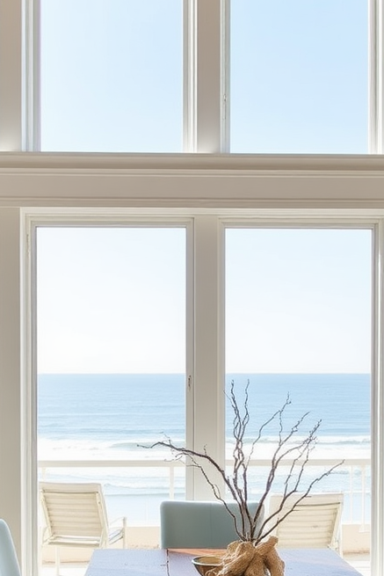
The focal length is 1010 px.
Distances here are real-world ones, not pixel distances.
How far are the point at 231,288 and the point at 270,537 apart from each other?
8.30 feet

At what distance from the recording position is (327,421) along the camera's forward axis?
5039 mm

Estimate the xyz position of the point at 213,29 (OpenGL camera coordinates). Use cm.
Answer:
(10, 124, -514)

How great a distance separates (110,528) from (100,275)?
4.16ft

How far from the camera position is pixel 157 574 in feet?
10.5

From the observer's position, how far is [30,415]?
4.94 metres

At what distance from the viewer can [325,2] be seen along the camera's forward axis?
5.30m

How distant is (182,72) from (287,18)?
60 cm

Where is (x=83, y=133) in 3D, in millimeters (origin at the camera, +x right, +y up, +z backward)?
(-536, 748, -5135)

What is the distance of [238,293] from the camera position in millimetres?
5097

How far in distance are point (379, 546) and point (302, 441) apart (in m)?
0.65

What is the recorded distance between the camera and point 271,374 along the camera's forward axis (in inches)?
199

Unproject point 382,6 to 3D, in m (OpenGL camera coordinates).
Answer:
(0.95, 1.38, -5.25)

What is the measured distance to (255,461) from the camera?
17.0 ft

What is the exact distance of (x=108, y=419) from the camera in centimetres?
491

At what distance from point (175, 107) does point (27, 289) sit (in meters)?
1.16

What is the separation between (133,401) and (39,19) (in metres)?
1.94

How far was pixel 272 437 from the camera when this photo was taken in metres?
5.10
